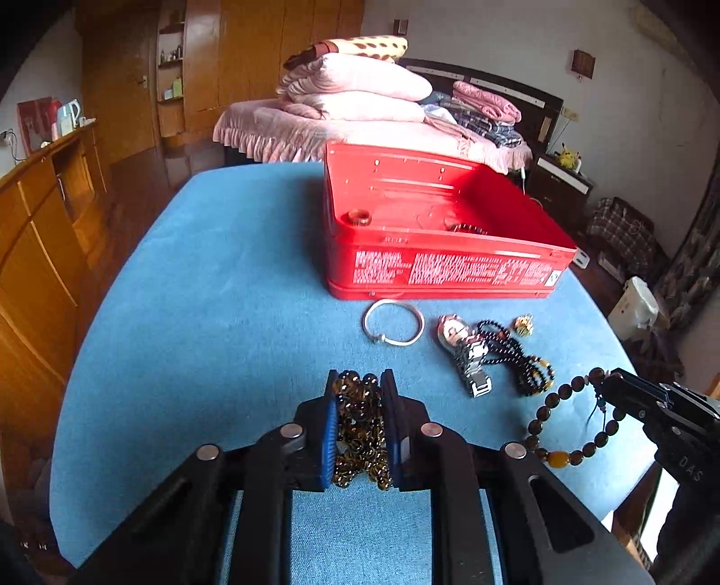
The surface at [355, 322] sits 21 centimetres from the camera.
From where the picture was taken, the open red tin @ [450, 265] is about 21 centimetres away.
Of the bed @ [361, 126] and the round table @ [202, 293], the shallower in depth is the round table.
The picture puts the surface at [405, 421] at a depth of 8 centimetres.
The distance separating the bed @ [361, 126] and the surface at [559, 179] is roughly 159 centimetres.
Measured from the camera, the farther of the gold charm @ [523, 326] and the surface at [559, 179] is the surface at [559, 179].
